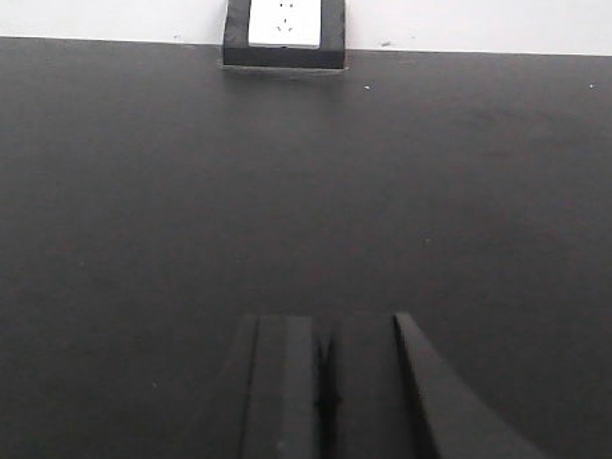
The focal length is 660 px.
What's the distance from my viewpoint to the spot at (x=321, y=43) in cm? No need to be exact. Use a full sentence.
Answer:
The estimated depth of the spot at (x=321, y=43) from the camera is 77 cm.
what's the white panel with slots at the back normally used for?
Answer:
plugging in electrical devices
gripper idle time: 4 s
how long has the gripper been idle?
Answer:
4 s
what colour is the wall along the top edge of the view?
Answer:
white
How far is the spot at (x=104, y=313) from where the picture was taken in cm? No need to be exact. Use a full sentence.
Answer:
In camera coordinates, the spot at (x=104, y=313) has a depth of 39 cm.
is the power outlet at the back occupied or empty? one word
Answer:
empty
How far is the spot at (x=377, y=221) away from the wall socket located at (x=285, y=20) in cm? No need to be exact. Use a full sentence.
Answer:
From the spot at (x=377, y=221) to the wall socket located at (x=285, y=20) it is 40 cm.
